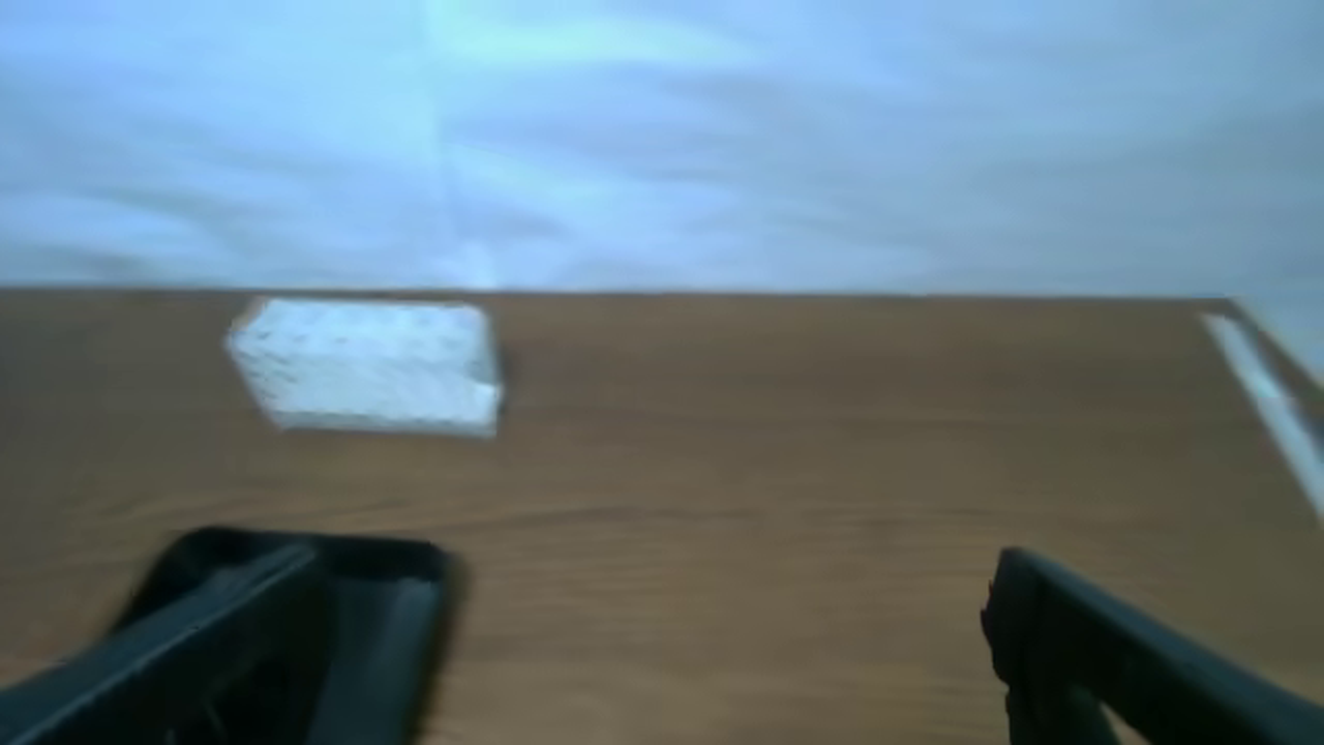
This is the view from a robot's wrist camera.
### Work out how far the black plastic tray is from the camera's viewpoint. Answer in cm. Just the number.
43.6

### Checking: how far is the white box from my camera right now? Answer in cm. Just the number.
50.3

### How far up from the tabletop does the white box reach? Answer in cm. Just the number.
9.1

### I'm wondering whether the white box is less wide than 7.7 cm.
no

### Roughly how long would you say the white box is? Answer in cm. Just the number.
19.3

